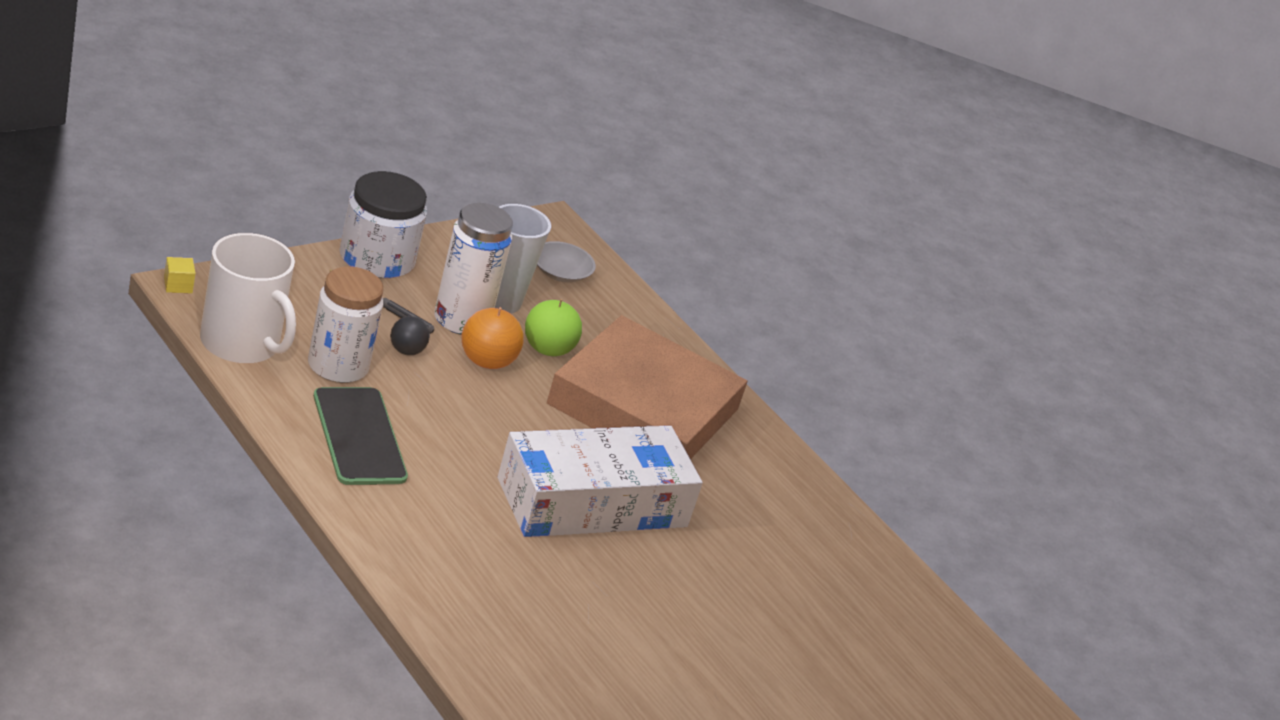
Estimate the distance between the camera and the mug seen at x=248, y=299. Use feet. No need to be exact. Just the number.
7
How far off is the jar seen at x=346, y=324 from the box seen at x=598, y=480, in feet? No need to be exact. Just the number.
1
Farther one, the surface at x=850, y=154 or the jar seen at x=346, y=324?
surface at x=850, y=154
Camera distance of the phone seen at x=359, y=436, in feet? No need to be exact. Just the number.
7
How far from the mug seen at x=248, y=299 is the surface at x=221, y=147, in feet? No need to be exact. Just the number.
6
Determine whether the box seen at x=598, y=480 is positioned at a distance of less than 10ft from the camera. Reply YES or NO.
YES
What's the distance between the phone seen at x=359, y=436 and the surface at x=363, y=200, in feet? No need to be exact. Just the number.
1
